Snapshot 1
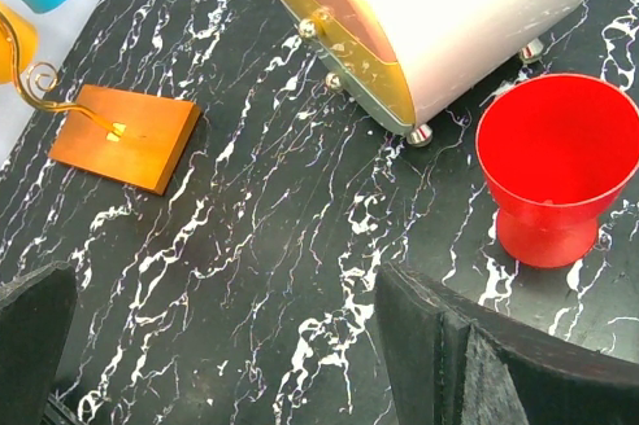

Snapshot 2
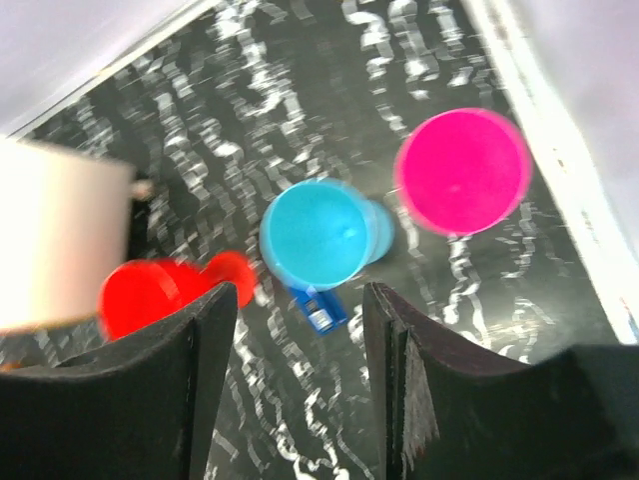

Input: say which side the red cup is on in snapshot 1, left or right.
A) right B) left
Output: A
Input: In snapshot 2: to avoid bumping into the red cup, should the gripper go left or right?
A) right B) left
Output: A
